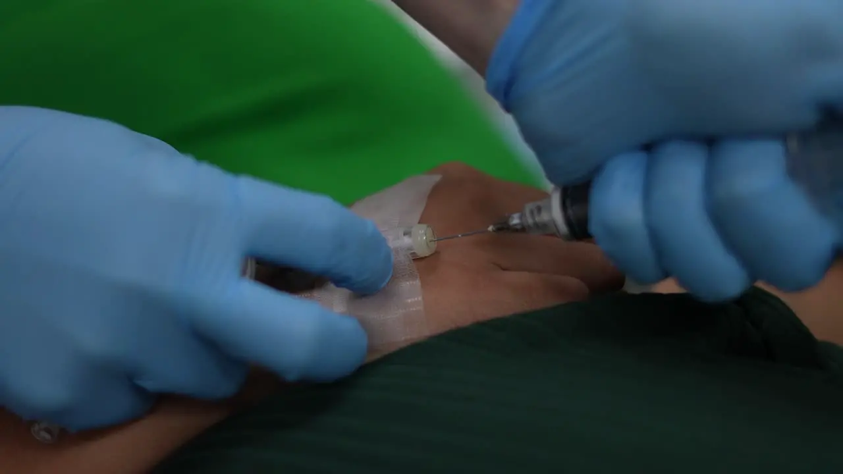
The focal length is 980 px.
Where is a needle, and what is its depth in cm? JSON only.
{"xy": [462, 234], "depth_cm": 42.0}
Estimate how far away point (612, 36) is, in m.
0.36
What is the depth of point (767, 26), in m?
0.33
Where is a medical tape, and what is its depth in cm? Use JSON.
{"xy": [404, 284], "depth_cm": 39.1}
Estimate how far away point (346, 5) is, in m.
0.57
